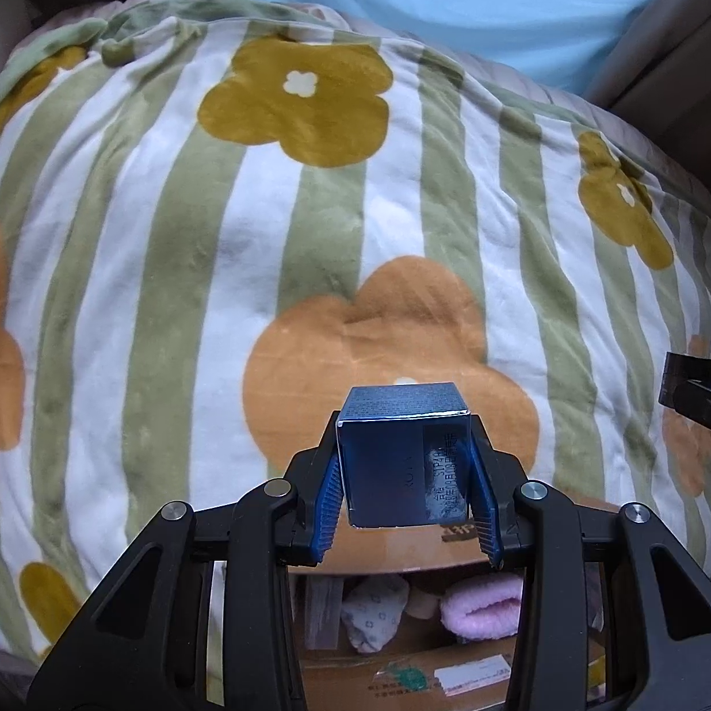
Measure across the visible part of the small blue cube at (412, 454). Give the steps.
Real size ~ 3.9 cm
Endpoints: (339, 458), (469, 452)
Apparent size = sqrt((469 - 339)**2 + (458 - 452)**2) = 130 px
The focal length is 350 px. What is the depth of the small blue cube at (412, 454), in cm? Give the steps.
Distance = focal length * real size / apparent size = 350 * 3.9 / 130 = 10.5 cm
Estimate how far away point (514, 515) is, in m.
0.071
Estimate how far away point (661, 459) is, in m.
0.421
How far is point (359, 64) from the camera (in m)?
0.402
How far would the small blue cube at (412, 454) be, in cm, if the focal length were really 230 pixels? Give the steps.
Distance = focal length * real size / apparent size = 230 * 3.9 / 130 = 6.9 cm
